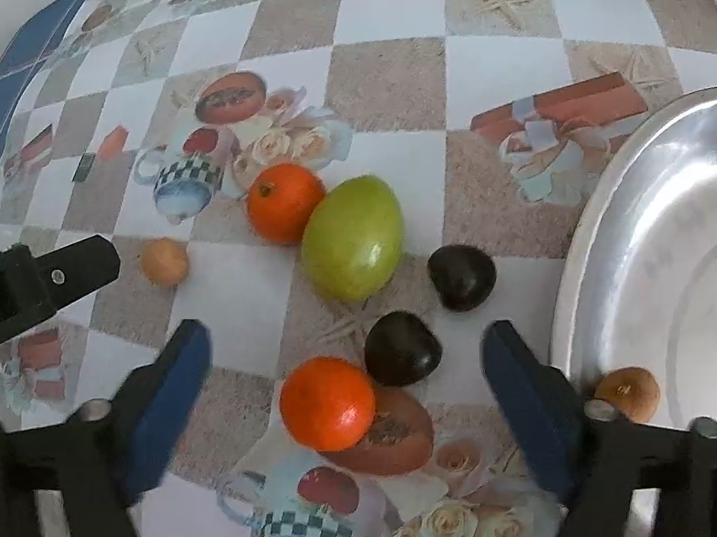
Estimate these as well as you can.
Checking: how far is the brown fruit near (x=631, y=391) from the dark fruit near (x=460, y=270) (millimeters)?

80 mm

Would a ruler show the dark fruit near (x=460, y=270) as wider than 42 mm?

no

